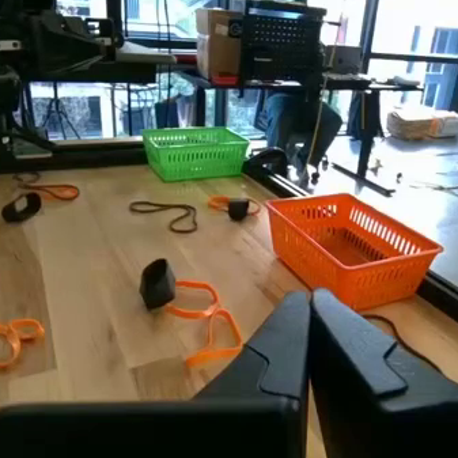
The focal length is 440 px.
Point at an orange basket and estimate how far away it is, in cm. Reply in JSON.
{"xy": [354, 253], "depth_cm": 48.6}
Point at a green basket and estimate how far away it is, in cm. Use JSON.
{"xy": [190, 152], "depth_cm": 65.2}
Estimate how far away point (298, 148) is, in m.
3.017
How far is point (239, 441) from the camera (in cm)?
3.4
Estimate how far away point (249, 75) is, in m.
2.404
